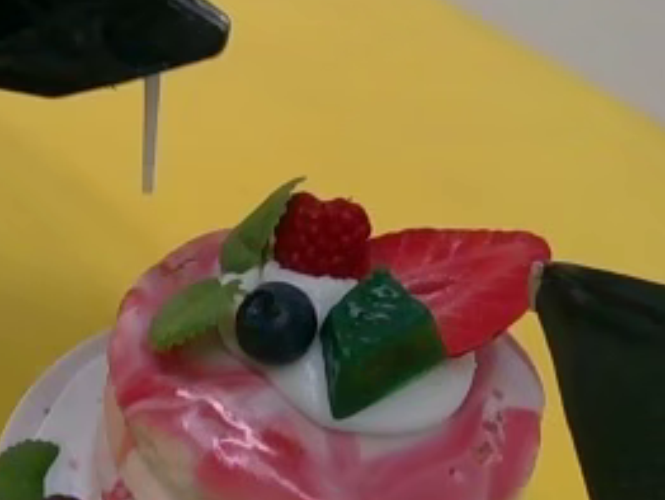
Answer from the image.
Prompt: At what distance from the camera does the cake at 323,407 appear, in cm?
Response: About 17.5 cm

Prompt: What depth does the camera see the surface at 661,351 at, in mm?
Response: About 85 mm

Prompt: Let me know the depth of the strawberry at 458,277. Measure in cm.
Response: About 19.4 cm

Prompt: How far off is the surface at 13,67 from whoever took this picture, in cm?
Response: About 15.5 cm

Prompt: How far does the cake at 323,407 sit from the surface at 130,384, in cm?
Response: About 3.6 cm

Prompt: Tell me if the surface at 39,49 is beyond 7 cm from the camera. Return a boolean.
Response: True

